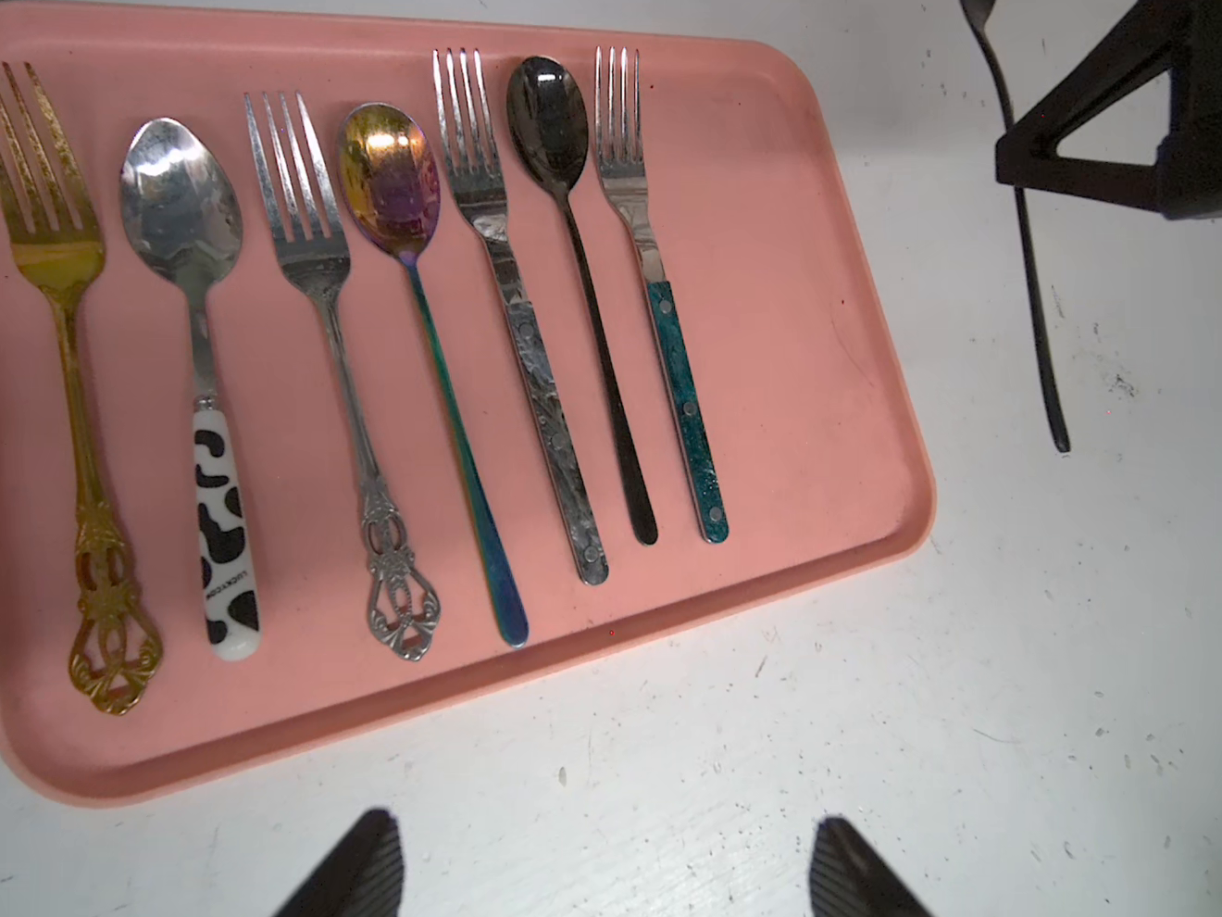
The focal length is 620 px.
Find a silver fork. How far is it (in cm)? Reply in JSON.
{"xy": [470, 149], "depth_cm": 28.4}
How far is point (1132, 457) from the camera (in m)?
0.390
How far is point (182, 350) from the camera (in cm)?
23.1
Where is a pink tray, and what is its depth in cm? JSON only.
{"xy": [822, 462], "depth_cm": 31.3}
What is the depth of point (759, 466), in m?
0.301
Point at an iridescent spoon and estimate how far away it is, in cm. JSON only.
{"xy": [384, 157], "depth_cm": 25.2}
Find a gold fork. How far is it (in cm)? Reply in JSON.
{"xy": [57, 246], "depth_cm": 22.1}
